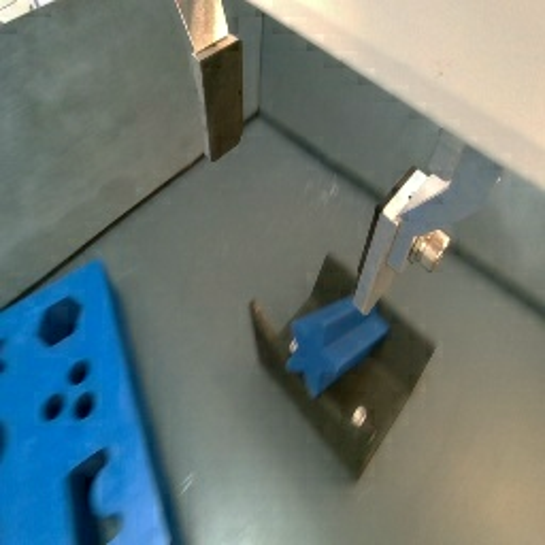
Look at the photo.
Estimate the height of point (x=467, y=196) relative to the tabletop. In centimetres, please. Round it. about 24 centimetres
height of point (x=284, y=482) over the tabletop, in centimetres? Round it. about 0 centimetres
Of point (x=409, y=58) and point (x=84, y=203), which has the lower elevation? point (x=84, y=203)
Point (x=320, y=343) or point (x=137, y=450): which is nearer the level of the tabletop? point (x=137, y=450)
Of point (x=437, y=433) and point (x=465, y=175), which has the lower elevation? point (x=437, y=433)
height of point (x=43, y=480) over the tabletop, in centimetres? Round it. about 5 centimetres
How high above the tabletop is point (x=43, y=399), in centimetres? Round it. about 5 centimetres
